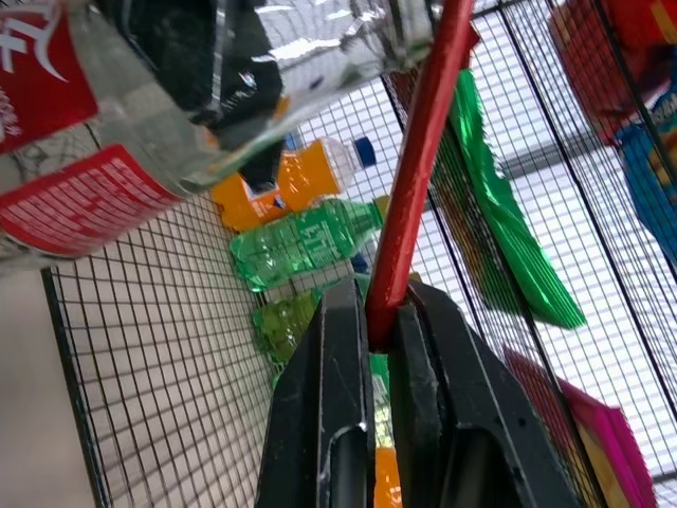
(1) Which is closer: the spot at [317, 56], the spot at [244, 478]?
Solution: the spot at [317, 56]
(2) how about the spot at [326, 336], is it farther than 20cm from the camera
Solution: no
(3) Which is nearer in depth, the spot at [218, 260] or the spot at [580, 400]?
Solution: the spot at [580, 400]
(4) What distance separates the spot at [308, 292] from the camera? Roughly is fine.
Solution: 41cm
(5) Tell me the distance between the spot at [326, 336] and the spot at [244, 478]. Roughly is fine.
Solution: 27cm
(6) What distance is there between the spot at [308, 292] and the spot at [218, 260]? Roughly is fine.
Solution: 9cm
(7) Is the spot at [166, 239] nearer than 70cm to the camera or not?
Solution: yes
